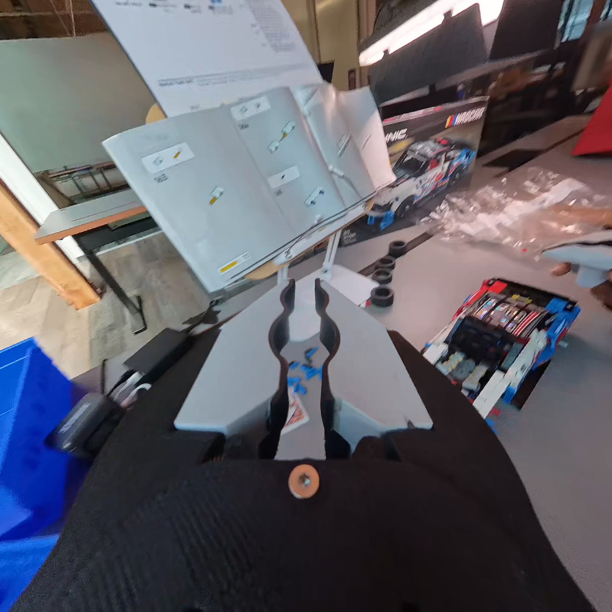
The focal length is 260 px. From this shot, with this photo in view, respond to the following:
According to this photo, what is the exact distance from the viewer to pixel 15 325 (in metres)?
2.096

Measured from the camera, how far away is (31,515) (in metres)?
0.264

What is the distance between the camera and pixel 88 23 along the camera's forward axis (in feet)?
10.537

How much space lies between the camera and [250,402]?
70mm

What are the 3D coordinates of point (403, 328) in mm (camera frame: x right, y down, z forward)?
(165, 38, 436)

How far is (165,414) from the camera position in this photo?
66mm

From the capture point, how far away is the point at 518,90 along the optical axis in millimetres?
3025

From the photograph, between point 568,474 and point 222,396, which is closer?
point 222,396

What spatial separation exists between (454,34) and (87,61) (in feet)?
12.243

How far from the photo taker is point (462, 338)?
1.054 ft

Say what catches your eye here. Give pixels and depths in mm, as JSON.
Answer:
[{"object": "worktop", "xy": [447, 291], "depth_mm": 489}]

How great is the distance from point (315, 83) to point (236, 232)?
0.885ft

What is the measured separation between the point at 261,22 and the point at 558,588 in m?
0.584

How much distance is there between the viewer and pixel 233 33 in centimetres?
35.2

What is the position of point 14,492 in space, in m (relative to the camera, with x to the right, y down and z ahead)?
(-0.289, 0.185, 0.254)

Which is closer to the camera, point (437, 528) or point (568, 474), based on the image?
point (437, 528)

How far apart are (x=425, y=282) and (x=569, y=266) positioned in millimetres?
207

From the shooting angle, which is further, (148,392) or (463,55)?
(463,55)
